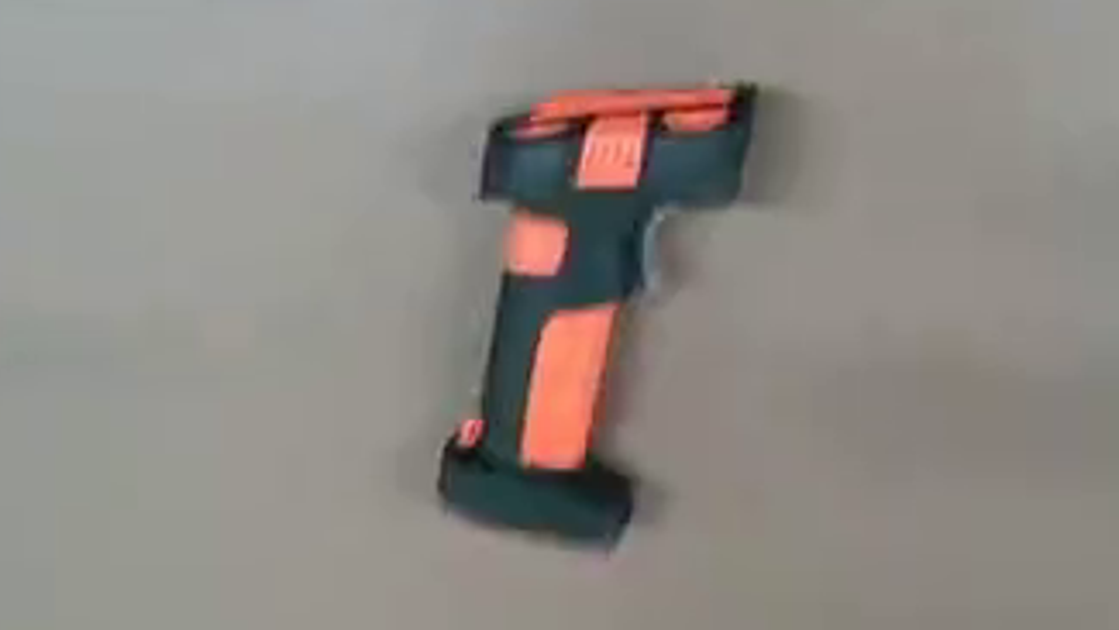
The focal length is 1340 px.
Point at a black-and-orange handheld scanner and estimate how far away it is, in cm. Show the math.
Location: (583, 166)
Edge pixels: (535, 531), (629, 90)
Size in the image = √((629 - 535)² + (531 - 90)²) = 451 px
Actual size ≈ 18.1 cm
Distance = focal length × actual size / size in the image = 1340 × 18.1 / 451 = 53.8 cm
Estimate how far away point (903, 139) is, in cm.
53.9
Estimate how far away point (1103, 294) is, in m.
0.548
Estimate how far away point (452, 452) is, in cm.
53.9
